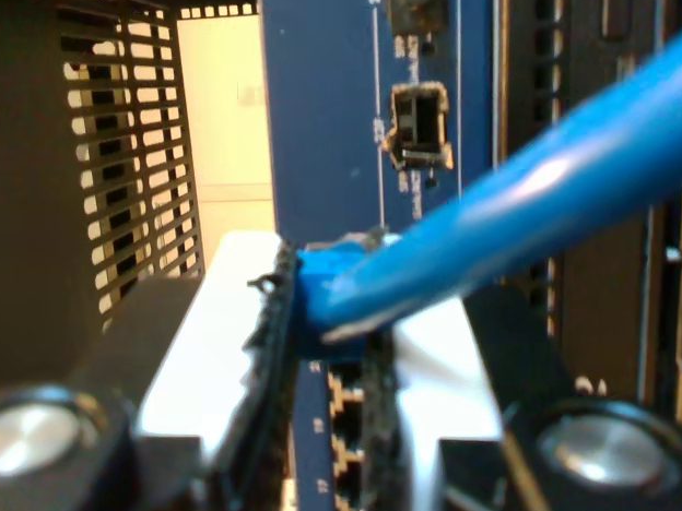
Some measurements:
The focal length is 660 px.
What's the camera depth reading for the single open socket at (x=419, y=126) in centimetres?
12.5 centimeters.
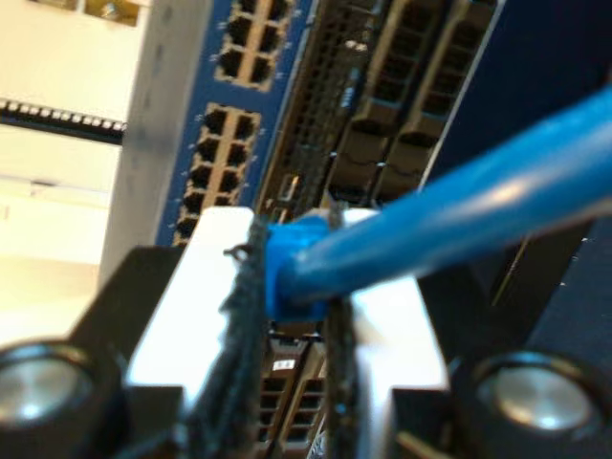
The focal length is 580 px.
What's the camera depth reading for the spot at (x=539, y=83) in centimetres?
30.9 centimeters.
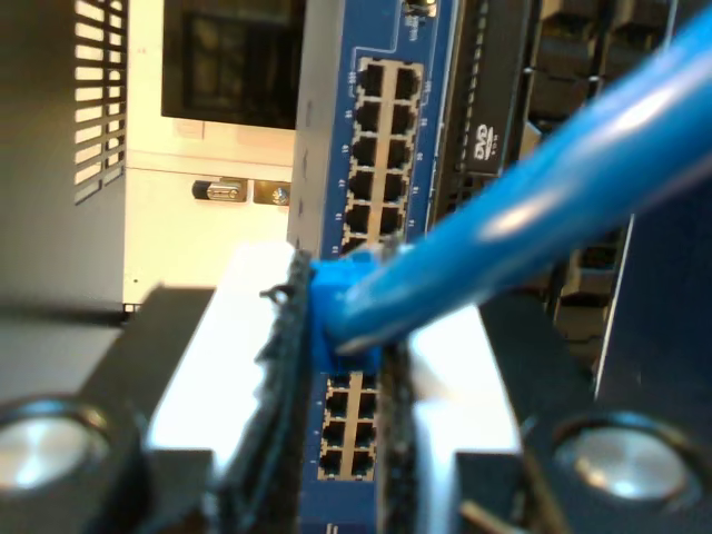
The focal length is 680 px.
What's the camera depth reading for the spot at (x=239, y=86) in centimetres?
238.8 centimeters.
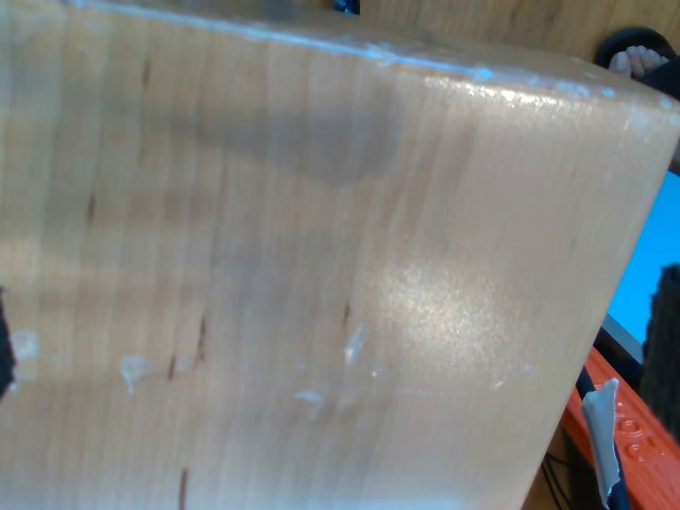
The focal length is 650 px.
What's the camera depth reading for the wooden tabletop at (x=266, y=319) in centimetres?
12.4 centimeters.
